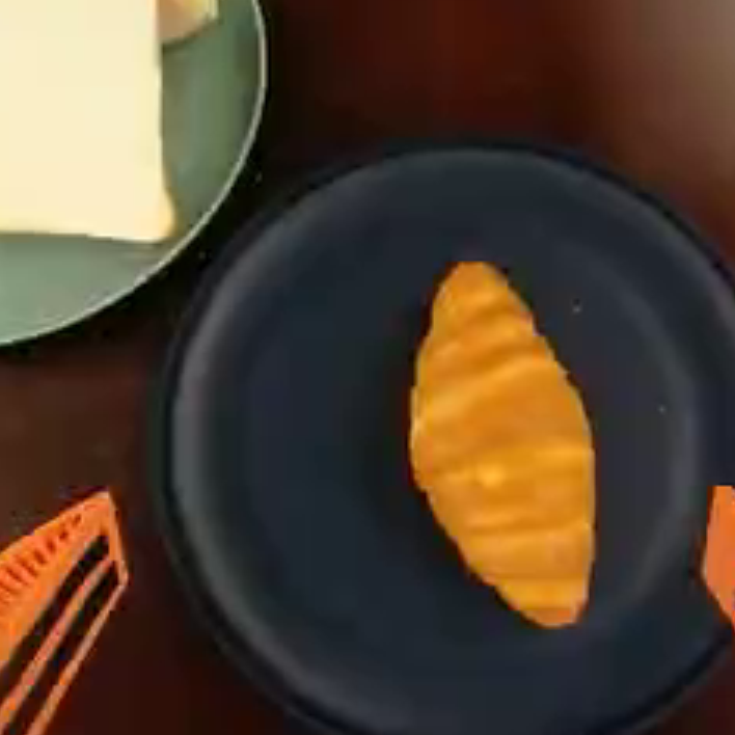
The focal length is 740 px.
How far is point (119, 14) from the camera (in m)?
0.292
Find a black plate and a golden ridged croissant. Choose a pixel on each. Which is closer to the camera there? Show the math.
Black plate: at (316, 568), depth ≈ 29.9 cm
Golden ridged croissant: at (502, 462), depth ≈ 26.7 cm
Depths: 26.7 < 29.9
Closer to the camera: golden ridged croissant
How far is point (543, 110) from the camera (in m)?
0.351
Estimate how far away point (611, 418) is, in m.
0.315
